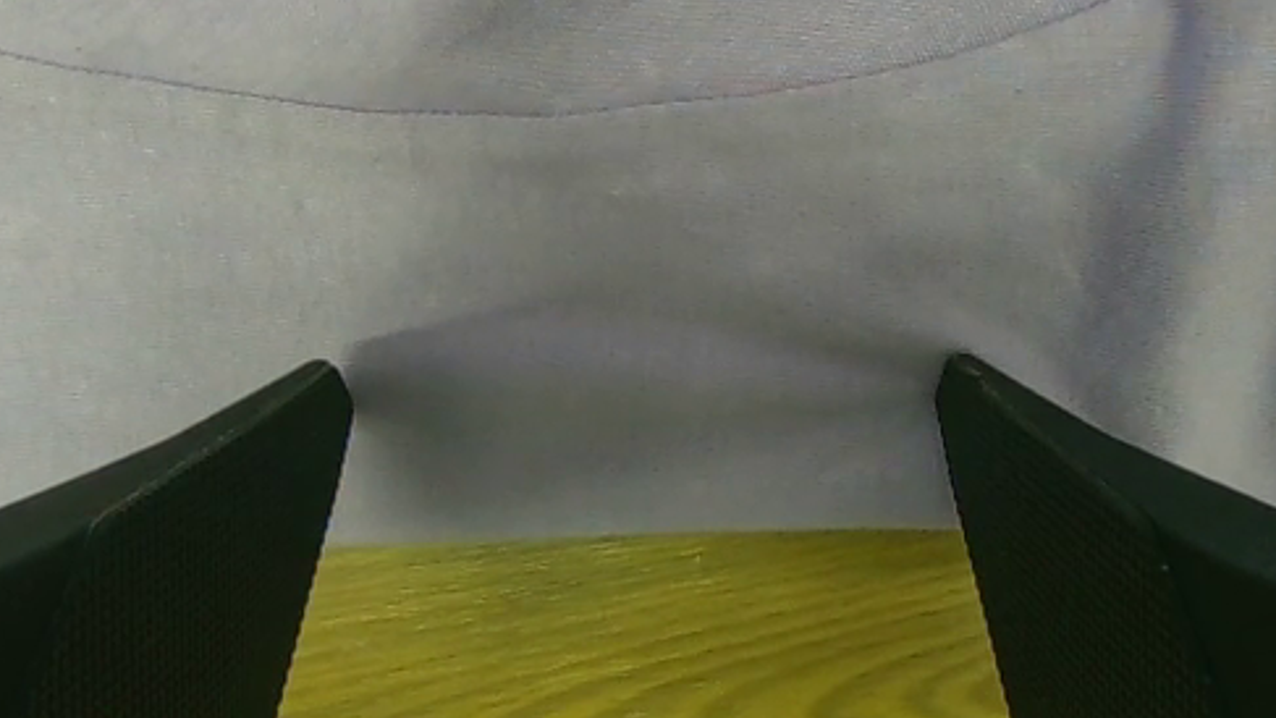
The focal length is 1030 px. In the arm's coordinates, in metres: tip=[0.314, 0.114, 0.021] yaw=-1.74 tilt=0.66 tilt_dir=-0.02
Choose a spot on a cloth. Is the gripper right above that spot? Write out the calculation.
Cloth: pixel (627, 35)
Where the gripper would land: (643, 368)
Offset right in the picture ≈ -0.001 m
Offset up in the picture ≈ 0.049 m
Picture right, in the arm's axes = (cos(yaw), sin(yaw)) = (cos(-1.74), sin(-1.74)) = (-0.168, -0.986)
Picture up, in the arm's axes = (-sin(yaw), cos(yaw)) = (0.986, -0.168)
Move = offset right × picture right + offset up × picture up = -0.001 × (-0.168, -0.986) + 0.049 × (0.986, -0.168) = (0.048, -0.007) m
Target = tip + move = (0.314, 0.114) + (0.048, -0.007) = (0.362, 0.107) m
Distance to move = √(0.048² + (-0.007)²) = 0.049 m
Lined up (within 0.02 m)? 0.049 ≥ 0.02, so no
